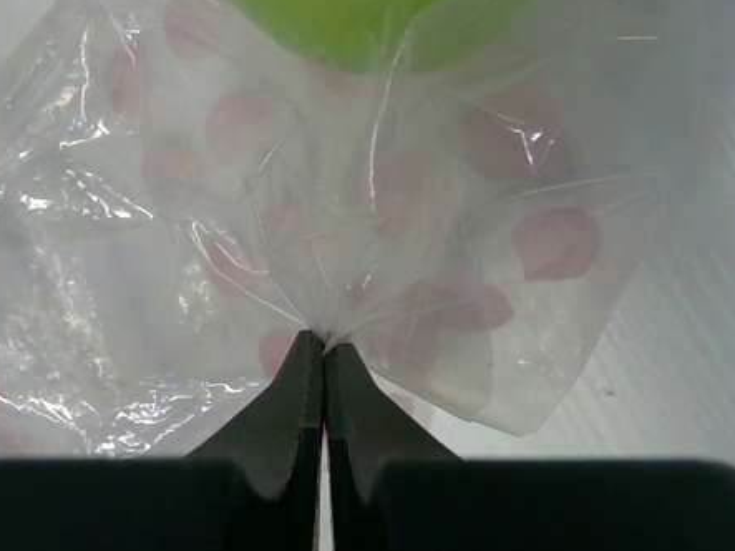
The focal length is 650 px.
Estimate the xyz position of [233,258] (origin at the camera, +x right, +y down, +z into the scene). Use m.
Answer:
(-0.051, -0.007, 0.242)

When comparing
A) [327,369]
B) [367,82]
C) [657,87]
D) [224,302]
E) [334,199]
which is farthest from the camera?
[224,302]

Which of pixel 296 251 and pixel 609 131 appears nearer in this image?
pixel 609 131

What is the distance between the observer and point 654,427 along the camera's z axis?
0.628 ft

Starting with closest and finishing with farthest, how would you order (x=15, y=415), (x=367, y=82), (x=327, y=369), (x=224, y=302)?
(x=327, y=369) < (x=367, y=82) < (x=224, y=302) < (x=15, y=415)

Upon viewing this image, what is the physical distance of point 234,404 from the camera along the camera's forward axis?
26.7 centimetres

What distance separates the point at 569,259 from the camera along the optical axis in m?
0.187

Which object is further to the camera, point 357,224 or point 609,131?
point 357,224

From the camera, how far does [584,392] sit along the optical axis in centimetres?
19.8

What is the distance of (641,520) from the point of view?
0.108 feet

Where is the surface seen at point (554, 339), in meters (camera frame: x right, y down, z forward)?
(0.056, 0.019, 0.197)

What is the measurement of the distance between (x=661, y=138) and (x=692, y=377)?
66 millimetres

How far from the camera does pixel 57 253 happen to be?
0.284 meters

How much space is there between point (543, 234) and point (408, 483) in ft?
0.532

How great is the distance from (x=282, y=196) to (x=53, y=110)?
112mm

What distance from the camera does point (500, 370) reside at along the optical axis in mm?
210

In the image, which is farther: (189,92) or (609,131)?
(189,92)

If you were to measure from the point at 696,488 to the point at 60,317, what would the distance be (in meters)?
0.308

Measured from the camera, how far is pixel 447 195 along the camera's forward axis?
7.74 inches

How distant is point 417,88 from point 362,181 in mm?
35

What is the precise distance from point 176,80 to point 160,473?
218 mm

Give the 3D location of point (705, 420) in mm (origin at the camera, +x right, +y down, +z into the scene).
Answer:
(93, 40, 185)

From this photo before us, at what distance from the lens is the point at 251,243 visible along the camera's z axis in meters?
0.236
